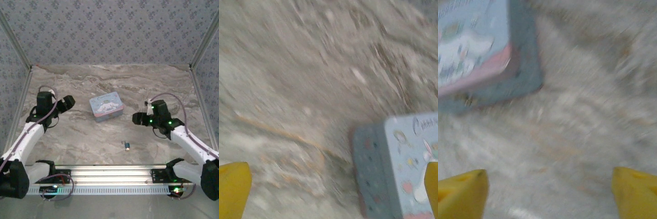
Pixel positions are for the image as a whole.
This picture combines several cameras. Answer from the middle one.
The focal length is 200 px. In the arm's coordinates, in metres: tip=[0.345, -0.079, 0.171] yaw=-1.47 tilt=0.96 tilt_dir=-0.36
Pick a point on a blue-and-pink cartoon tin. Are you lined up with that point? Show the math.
Blue-and-pink cartoon tin: pixel (414, 161)
Where the gripper would land if it went straight down: (259, 175)
Gap right in the image ≈ 0.160 m
Gap up in the image ≈ 0.015 m
Image right, in the arm's axes = (cos(yaw), sin(yaw)) = (cos(-1.47), sin(-1.47)) = (0.101, -0.995)
Image up, in the arm's axes = (-sin(yaw), cos(yaw)) = (0.995, 0.101)
Move = gap right · image right + gap up · image up = 0.160 · (0.101, -0.995) + 0.015 · (0.995, 0.101) = (0.031, -0.158) m
Target = tip + move = (0.345, -0.079) + (0.031, -0.158) = (0.376, -0.237) m
Distance to move = √(0.031² + (-0.158)²) = 0.161 m
Lined up (within 0.02 m)? 0.161 ≥ 0.02, so no
